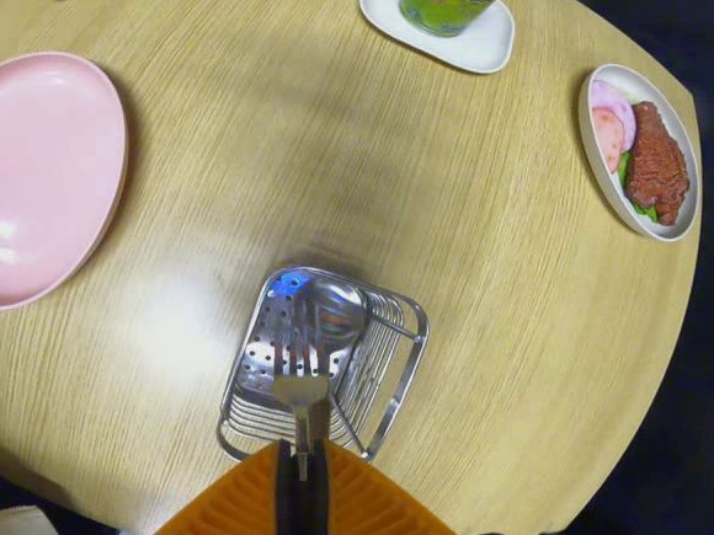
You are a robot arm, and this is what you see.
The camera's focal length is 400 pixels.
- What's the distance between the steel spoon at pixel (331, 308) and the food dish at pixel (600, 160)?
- 0.258 metres or so.
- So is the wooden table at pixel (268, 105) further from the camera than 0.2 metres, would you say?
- yes
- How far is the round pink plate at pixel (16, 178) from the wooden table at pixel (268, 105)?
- 0.193 metres or so.
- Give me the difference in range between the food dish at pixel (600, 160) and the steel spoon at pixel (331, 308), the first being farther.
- The gap is 0.038 metres.
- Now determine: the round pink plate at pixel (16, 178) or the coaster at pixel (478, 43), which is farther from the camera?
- The coaster is deeper.
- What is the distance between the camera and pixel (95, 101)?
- About 0.210 metres from the camera.
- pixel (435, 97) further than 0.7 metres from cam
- no
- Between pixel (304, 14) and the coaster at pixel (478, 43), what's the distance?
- I get 0.145 metres.
